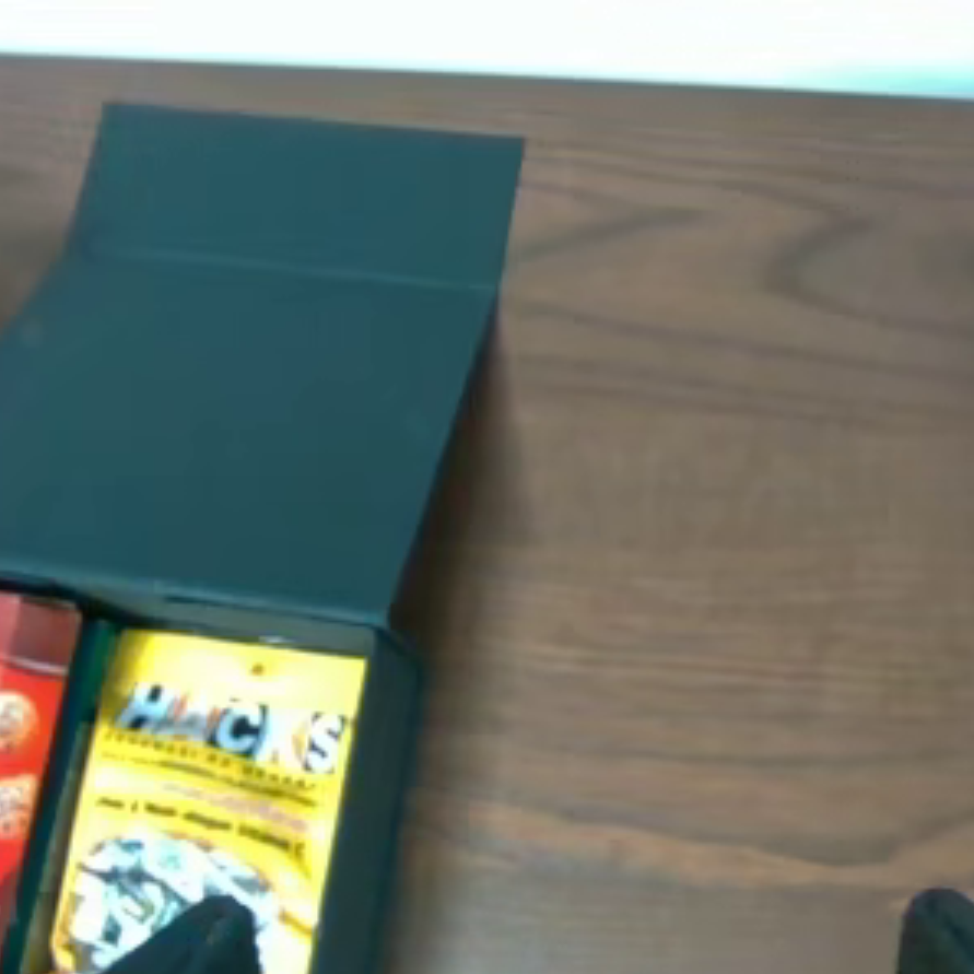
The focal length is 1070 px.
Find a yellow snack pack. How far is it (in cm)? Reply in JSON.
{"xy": [204, 818], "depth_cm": 36.4}
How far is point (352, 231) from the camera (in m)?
0.472
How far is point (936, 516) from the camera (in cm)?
43.1
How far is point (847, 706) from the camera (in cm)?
41.5
